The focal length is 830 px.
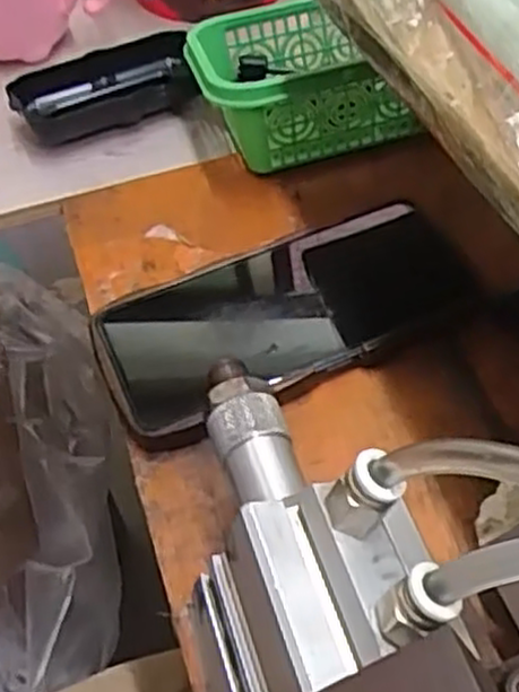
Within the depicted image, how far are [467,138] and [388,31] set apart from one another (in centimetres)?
6.3

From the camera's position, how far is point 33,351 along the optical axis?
72.3cm

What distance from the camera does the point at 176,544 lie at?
0.316 meters

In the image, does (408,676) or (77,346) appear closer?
(408,676)

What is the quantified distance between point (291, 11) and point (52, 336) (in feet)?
1.244

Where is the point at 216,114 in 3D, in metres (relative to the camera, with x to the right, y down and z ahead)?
(-0.025, -0.136, 0.489)

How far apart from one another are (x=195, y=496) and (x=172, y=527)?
15 millimetres

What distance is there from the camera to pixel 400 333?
13.88 inches

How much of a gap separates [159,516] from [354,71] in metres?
0.227

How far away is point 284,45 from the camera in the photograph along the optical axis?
469 mm

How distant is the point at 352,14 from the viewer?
0.298 m

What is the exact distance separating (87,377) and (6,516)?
13.1 centimetres

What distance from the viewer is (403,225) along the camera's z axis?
0.542 metres

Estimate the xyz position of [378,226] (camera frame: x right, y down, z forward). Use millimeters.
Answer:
(78, -79, 540)

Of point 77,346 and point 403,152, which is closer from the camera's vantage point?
point 403,152

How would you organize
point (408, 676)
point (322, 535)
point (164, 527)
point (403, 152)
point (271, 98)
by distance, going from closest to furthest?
point (408, 676) → point (322, 535) → point (164, 527) → point (271, 98) → point (403, 152)

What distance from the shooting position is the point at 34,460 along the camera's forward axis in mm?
670

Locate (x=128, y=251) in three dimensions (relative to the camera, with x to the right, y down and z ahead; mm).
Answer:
(-64, -47, 417)

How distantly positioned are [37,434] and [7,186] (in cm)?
26.6

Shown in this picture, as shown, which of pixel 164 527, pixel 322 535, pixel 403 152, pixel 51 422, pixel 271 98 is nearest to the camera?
pixel 322 535

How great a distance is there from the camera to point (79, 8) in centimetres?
52.4

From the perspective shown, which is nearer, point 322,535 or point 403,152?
point 322,535

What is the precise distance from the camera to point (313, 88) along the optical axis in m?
0.401
